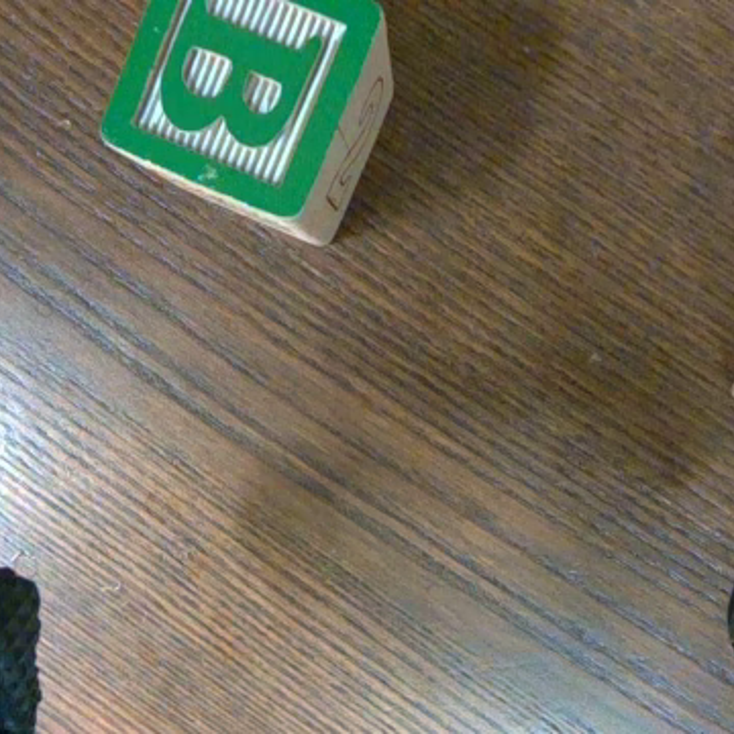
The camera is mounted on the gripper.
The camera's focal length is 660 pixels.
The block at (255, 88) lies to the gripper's left.
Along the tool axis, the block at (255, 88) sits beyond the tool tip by 3 cm.
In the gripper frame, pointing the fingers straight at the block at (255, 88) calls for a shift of 1 cm left and 7 cm up.
